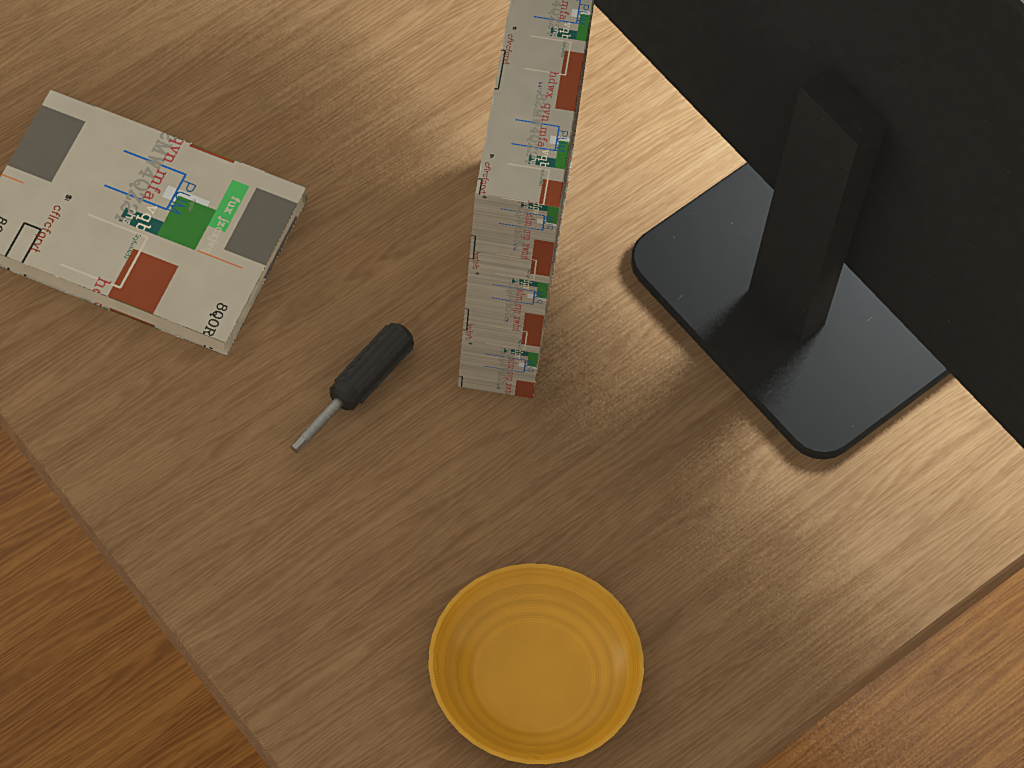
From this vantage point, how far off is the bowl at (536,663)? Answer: About 6.9 ft from the camera.
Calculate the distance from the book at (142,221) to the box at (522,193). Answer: Looks like 1.2 ft.
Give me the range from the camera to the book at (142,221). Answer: 7.3 ft, roughly.
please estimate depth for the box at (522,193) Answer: Looks like 6.4 ft.
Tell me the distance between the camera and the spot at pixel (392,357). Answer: The spot at pixel (392,357) sits about 7.1 ft away.
